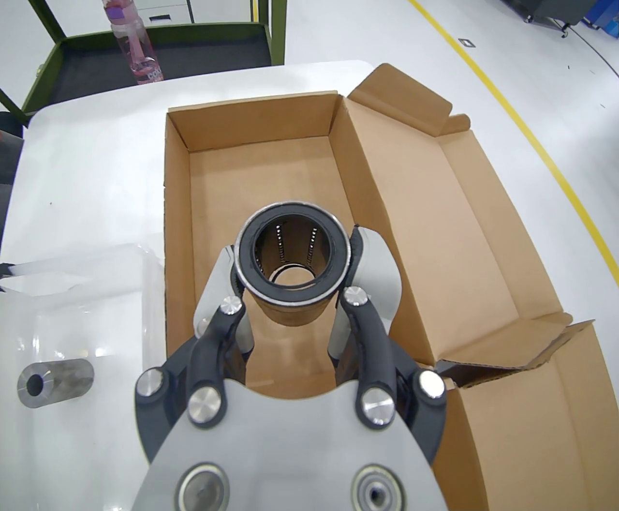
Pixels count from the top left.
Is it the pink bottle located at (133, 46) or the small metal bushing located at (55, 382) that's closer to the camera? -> The small metal bushing
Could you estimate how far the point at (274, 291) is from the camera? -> Around 0.100 m
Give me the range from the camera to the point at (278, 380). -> Around 0.232 m
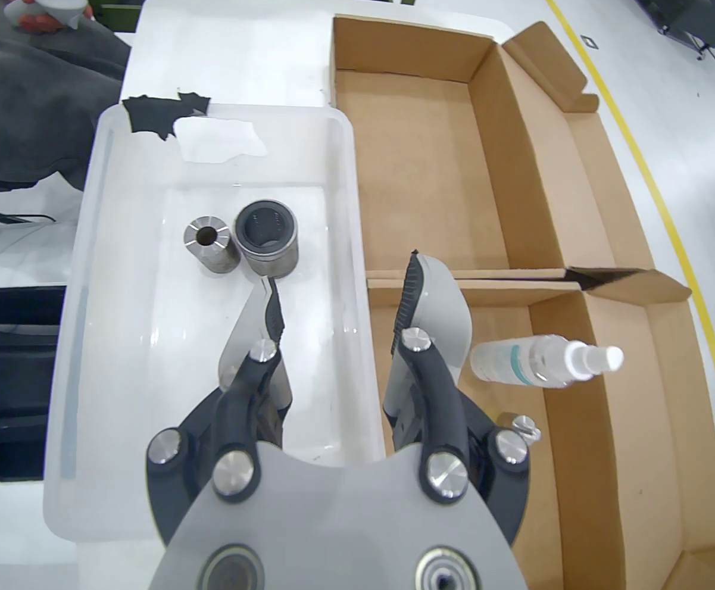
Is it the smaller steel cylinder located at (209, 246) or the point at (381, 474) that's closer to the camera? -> The point at (381, 474)
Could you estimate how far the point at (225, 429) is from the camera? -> Around 0.067 m
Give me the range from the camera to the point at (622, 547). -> Around 0.219 m
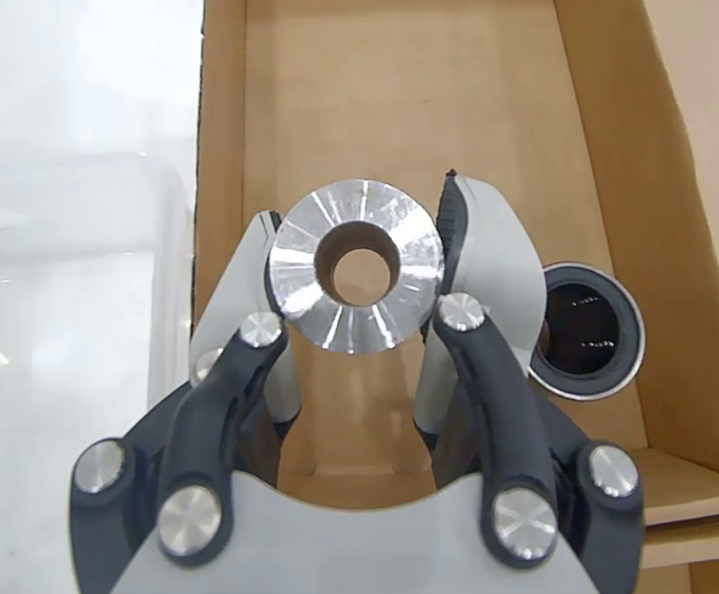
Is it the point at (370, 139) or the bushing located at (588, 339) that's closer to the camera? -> The bushing located at (588, 339)
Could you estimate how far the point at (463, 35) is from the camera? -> Around 0.252 m
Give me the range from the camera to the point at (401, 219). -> Around 0.109 m
